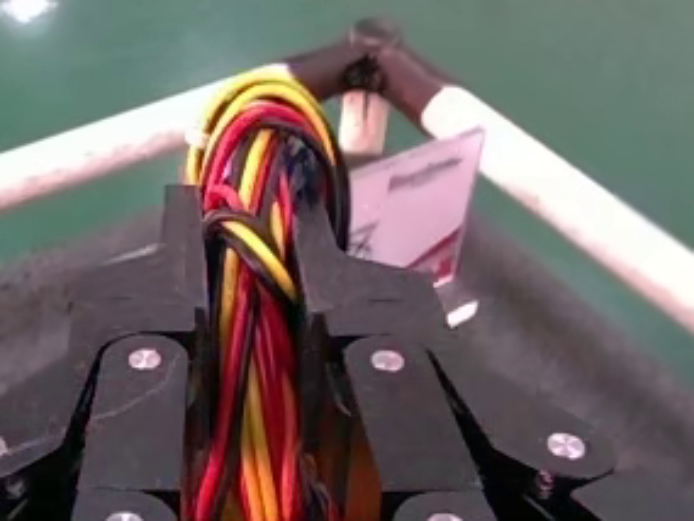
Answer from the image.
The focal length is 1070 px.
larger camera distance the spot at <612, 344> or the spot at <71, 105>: spot at <71, 105>
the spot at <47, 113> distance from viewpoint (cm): 187.0
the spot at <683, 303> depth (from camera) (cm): 46.5
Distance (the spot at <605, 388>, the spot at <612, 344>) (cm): 2.6
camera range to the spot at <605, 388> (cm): 52.0
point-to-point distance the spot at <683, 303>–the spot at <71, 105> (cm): 159.6
